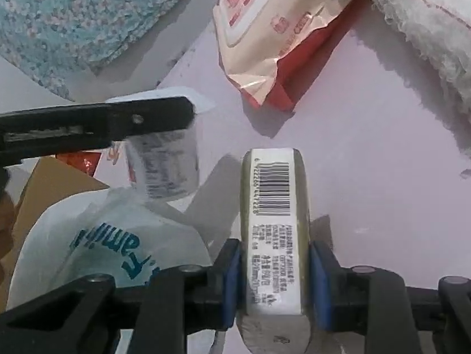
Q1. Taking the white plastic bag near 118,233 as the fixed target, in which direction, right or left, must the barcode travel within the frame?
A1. Left.

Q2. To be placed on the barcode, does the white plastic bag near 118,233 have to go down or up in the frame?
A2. Up.

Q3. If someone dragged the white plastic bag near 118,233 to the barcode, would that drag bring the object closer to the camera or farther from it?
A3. Closer.

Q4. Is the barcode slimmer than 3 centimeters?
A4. Yes.

